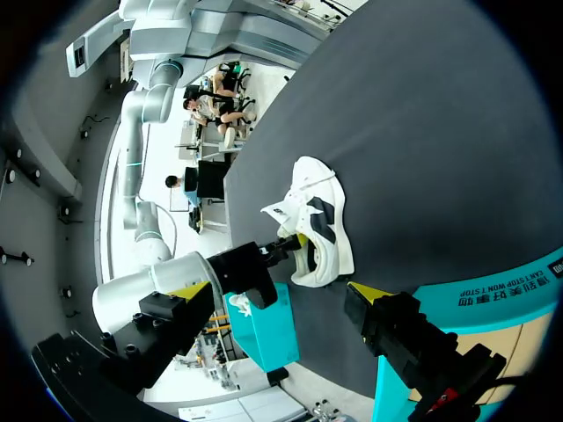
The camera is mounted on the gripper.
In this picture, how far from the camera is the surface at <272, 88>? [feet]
about 7 feet
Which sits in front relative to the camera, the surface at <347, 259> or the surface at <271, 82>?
the surface at <347, 259>
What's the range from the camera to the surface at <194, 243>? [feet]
about 10 feet
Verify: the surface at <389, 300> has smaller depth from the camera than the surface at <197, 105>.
yep
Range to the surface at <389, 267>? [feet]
about 1 foot
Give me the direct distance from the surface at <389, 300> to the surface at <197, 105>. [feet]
about 11 feet
